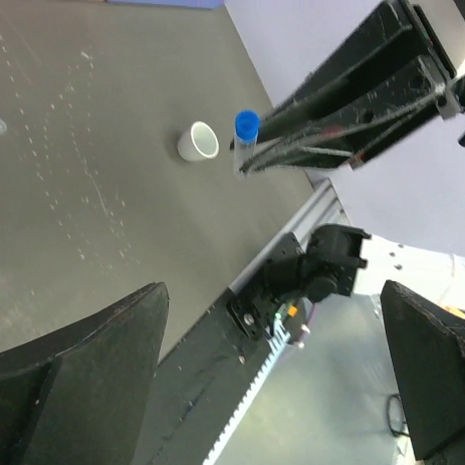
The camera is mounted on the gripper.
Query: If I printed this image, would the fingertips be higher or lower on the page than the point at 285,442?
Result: Higher.
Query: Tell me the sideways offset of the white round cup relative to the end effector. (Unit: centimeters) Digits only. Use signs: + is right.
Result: -9.2
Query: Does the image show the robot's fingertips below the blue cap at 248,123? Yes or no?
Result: Yes.
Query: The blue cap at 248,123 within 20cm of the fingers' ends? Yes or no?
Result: Yes.
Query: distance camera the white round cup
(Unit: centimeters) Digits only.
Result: 48.7
